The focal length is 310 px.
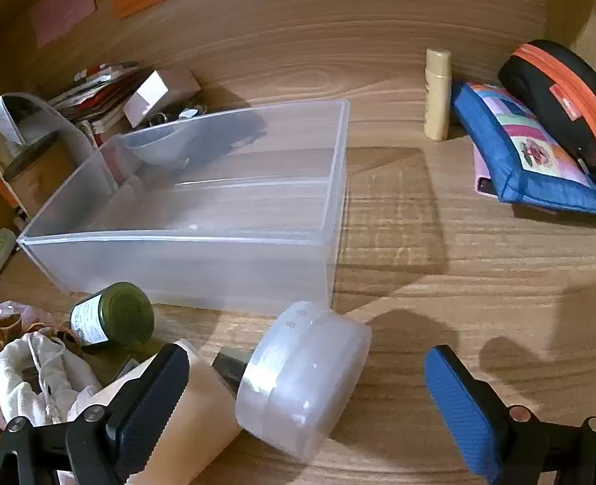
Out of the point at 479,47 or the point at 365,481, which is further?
the point at 479,47

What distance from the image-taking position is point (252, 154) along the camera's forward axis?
0.931 feet

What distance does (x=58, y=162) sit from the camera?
0.921ft

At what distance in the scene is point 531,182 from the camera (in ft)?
0.550

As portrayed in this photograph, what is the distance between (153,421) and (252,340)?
0.108m

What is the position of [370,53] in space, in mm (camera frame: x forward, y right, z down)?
(300, 81, -217)

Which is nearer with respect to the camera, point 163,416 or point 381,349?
point 163,416

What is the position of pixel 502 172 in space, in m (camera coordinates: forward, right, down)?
(0.180, 0.143, -0.052)

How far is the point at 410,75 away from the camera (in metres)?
0.308

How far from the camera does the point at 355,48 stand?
0.981 feet

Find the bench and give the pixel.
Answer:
(436,283)

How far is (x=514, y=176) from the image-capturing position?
172 millimetres

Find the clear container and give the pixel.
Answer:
[190,233]

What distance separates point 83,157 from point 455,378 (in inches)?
17.05

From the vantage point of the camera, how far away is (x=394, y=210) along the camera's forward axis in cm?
24.0

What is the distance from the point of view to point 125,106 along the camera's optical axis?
0.311 meters

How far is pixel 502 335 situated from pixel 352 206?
15.2cm

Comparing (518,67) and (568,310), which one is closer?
(568,310)

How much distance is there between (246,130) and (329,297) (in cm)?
17.4
